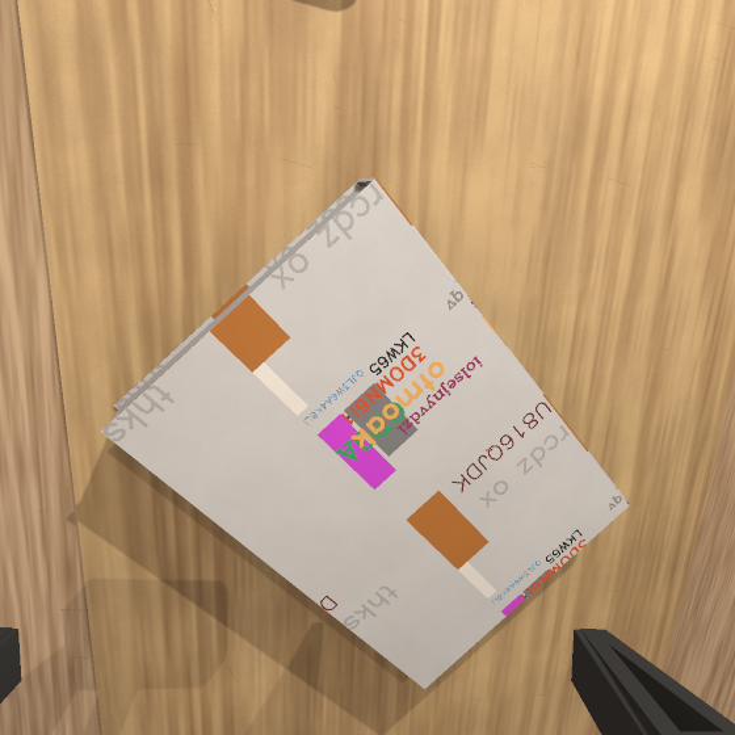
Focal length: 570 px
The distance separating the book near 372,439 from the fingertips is 156 mm.
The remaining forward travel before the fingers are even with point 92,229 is 143 mm.
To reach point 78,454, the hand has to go left.
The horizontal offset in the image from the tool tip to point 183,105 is 59 mm to the left.
